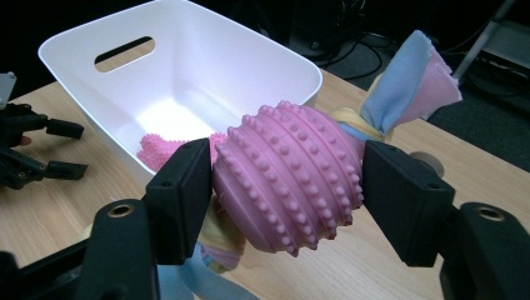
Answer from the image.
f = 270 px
If the image is covered over from the bottom upward, is the pink knobbed ball at (289, 175) hidden before the ball come soft fabric strips at (409, 81)?
A: no B: yes
B
Scanning the photo from right to left, which object comes up first: the pink knobbed ball at (289, 175) or the ball come soft fabric strips at (409, 81)?
A: the pink knobbed ball B: the ball come soft fabric strips
B
If you packed items into a bag while scanning the picture left to right, would the pink knobbed ball at (289, 175) go in after the ball come soft fabric strips at (409, 81)?
A: no B: yes
A
